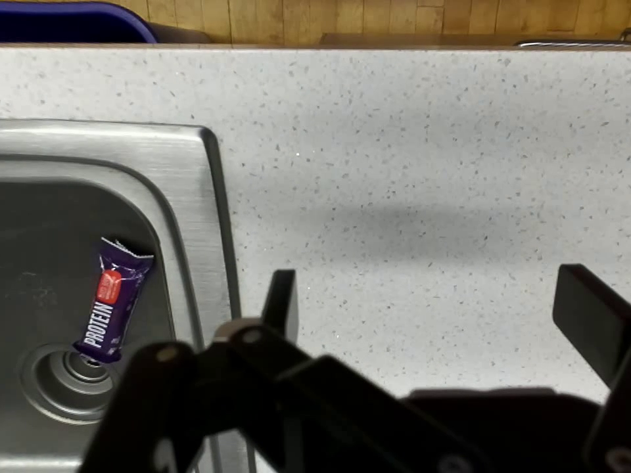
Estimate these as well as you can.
Depth check: is the spot at pixel (x=105, y=71) in front of the bar located at (x=114, y=302) from the camera's point of view? (Y/N)
Y.

The spot at pixel (x=462, y=39) or the spot at pixel (x=508, y=266), farther from camera? Answer in a sentence.
In this photo, of the spot at pixel (x=462, y=39) and the spot at pixel (x=508, y=266), the more distant one is the spot at pixel (x=462, y=39).

Which object, the spot at pixel (x=553, y=228) or the spot at pixel (x=52, y=399), has more distance to the camera? Answer in a sentence.
Measured from the camera, the farther of the spot at pixel (x=553, y=228) and the spot at pixel (x=52, y=399) is the spot at pixel (x=52, y=399).

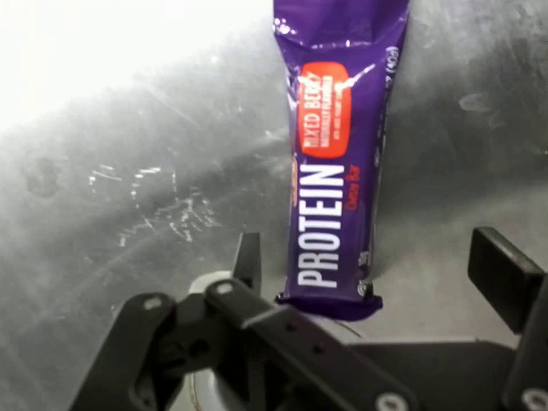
Depth check: is the spot at pixel (x=502, y=60) in front of the spot at pixel (x=132, y=100) from the camera's point of view? (Y/N)
Y.

The spot at pixel (x=15, y=240) or the chocolate bar located at (x=326, y=188), farther from camera? Answer in a sentence.
In this photo, of the spot at pixel (x=15, y=240) and the chocolate bar located at (x=326, y=188), the more distant one is the spot at pixel (x=15, y=240).

Which object, the spot at pixel (x=166, y=50) or the spot at pixel (x=224, y=262), has more distance to the camera? Answer in a sentence.
Measured from the camera, the farther of the spot at pixel (x=166, y=50) and the spot at pixel (x=224, y=262) is the spot at pixel (x=224, y=262).

